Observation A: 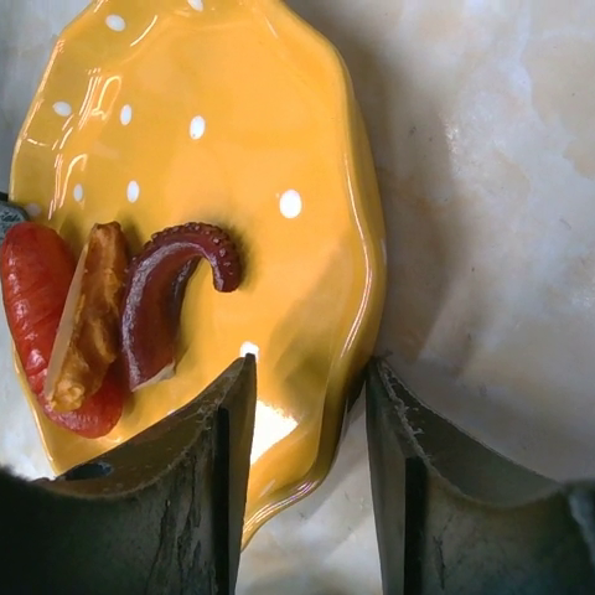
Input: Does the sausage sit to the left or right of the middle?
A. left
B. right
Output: A
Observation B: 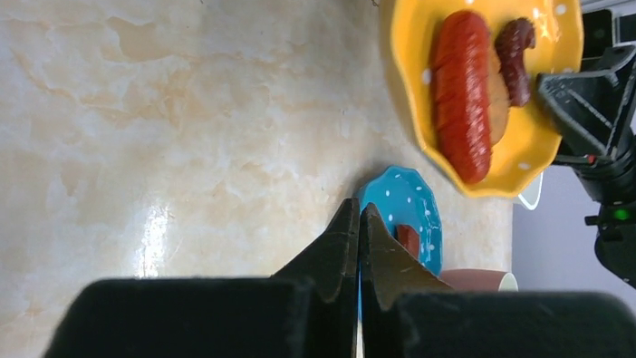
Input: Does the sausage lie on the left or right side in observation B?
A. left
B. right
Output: B
